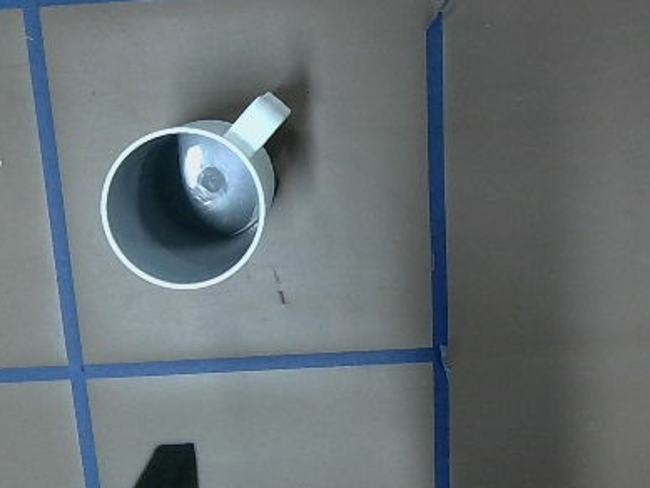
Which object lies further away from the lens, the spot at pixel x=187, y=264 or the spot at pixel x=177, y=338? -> the spot at pixel x=177, y=338
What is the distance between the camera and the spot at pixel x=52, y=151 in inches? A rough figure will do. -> around 19 inches
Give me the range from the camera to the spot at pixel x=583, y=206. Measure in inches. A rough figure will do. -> around 19 inches
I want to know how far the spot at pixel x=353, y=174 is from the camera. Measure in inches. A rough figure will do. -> around 19 inches
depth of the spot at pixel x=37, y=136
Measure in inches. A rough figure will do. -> around 19 inches
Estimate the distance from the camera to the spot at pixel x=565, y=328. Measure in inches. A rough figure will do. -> around 20 inches
